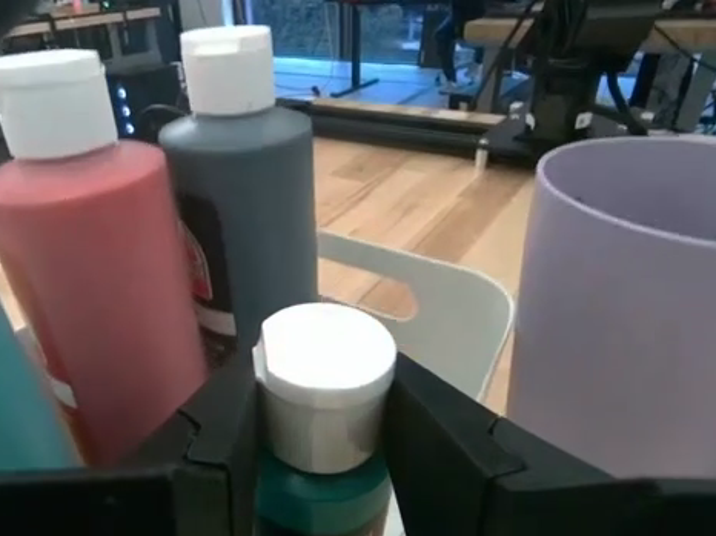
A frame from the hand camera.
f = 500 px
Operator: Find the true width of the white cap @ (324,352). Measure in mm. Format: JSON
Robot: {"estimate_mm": 23}
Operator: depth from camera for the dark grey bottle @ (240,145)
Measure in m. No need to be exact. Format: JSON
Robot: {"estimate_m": 0.16}
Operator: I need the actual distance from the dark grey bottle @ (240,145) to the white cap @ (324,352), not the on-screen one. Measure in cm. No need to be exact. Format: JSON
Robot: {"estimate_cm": 9}
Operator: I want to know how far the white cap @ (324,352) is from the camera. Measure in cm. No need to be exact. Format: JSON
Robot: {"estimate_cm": 9}
